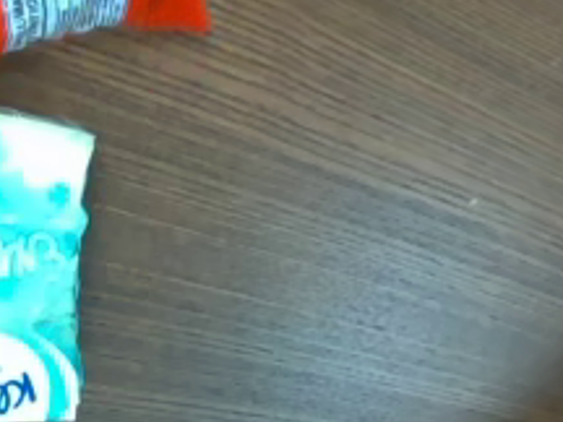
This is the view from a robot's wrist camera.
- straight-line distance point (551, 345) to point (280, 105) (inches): 6.2
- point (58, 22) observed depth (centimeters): 19.0
